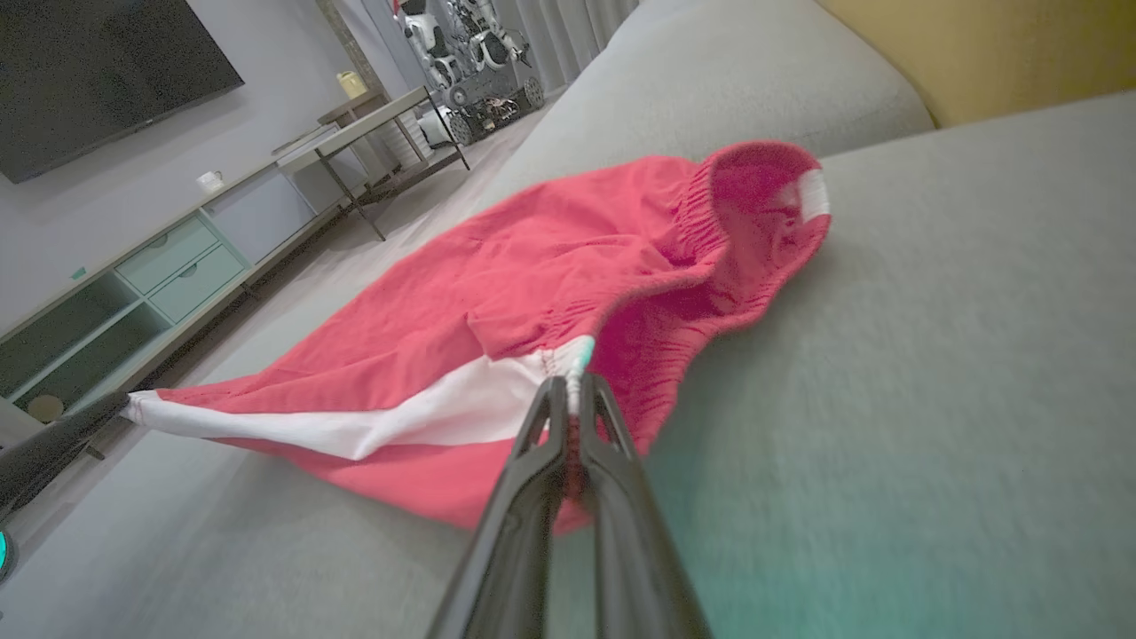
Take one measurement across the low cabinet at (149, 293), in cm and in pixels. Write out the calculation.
True size ≈ 39.2 cm
Opposite edges: (122, 255), (184, 342)
Size in pixels = √((184 - 122)² + (342 - 255)²) = 107 px
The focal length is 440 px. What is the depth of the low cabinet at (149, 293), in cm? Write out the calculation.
Depth = focal length · true size / size in pixels = 440 · 39.2 / 107 = 161.2 cm
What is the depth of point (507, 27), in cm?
305.7
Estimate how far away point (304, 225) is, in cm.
231.2
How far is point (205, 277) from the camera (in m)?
1.876
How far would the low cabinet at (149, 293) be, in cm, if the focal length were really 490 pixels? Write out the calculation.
Depth = focal length · true size / size in pixels = 490 · 39.2 / 107 = 179.5 cm
